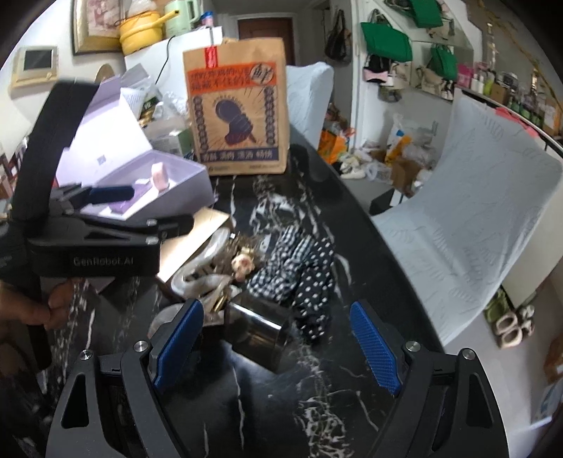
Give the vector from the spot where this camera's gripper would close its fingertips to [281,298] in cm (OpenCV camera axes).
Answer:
(0.3, 1.1, 4.7)

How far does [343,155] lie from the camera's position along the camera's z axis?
1.820 m

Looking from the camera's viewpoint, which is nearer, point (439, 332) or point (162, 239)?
point (162, 239)

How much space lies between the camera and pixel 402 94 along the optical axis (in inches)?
57.32

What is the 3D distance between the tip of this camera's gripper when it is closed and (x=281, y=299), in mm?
50

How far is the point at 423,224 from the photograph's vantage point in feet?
1.905

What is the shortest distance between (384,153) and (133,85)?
6.700 ft

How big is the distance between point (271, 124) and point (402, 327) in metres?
0.316

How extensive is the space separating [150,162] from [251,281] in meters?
0.382

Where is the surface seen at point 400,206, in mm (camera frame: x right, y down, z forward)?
(433, -121, 669)

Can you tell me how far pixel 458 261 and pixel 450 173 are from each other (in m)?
0.271

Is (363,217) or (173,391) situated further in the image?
(363,217)

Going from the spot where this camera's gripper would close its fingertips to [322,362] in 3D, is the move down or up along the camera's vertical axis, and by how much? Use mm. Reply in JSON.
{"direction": "down", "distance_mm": 61}

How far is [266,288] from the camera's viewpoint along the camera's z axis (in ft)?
0.567

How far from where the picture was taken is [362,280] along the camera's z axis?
0.203m

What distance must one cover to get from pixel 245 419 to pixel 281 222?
0.719 ft

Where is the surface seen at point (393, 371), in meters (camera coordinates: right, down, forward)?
(0.043, 0.048, 0.060)

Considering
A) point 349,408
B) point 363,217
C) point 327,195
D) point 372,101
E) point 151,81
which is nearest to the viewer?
point 349,408

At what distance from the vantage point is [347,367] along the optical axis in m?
0.145

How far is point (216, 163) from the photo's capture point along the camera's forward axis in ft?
1.148

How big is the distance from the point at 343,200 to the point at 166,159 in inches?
12.74

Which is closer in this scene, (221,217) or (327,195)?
(221,217)

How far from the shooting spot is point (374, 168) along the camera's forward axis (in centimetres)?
169.7

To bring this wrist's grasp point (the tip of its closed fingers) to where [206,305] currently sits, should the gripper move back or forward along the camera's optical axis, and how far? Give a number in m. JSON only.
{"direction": "forward", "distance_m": 0.023}

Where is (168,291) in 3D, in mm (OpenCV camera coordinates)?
(-106, 50, 189)

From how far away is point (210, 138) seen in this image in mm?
319

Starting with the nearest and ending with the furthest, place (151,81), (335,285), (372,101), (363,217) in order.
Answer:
(335,285)
(363,217)
(151,81)
(372,101)
